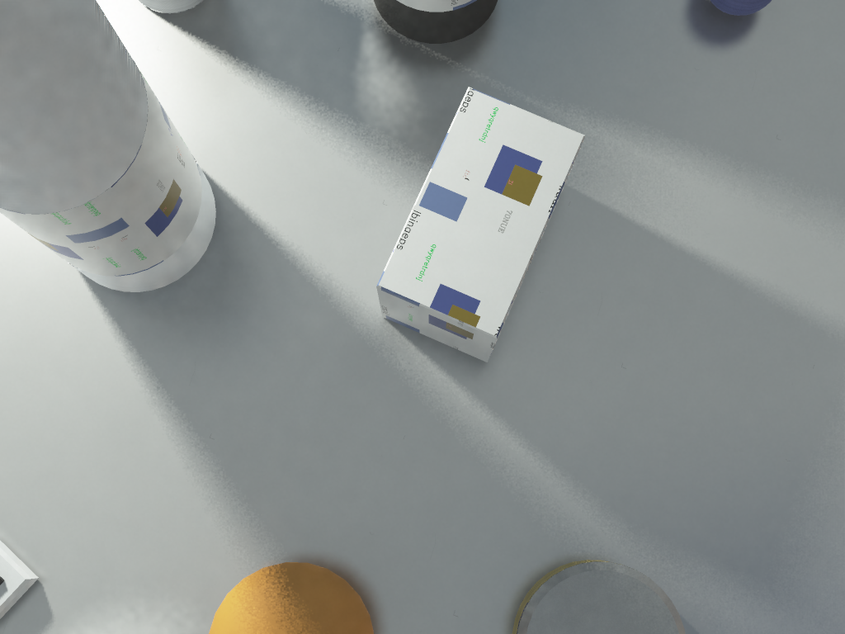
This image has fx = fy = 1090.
(1) Is the spot at [556, 117] in front of the box at pixel [477, 224], as seen from the camera? (yes/no)
Solution: no
(2) Is the spot at [78, 156] in front of the spot at [213, 380], as seen from the camera? (yes/no)
Solution: yes
(3) Is the spot at [790, 83] in front of the spot at [516, 163], as seen from the camera? (yes/no)
Solution: no
(4) what depth is the spot at [496, 272] at
Give it in cm.
Solution: 52.6 cm
(5) Where along the depth axis is the spot at [351, 593], counting from the camera, in cm?
Solution: 53.0 cm
(6) The spot at [790, 83] from the box at pixel [477, 224], distance, in cm?
Solution: 22.8 cm
(7) Can you measure the spot at [78, 156] to the spot at [213, 380], in cm?
Solution: 20.5 cm
